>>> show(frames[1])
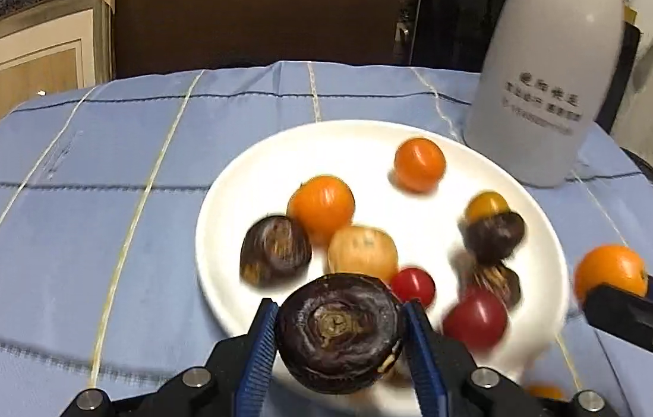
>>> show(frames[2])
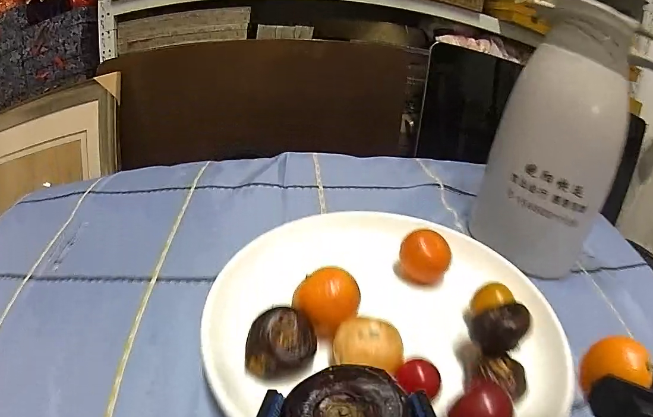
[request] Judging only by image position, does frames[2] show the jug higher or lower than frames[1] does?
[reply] lower
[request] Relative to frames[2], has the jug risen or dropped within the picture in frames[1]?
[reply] risen
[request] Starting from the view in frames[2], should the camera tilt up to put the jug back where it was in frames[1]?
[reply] no
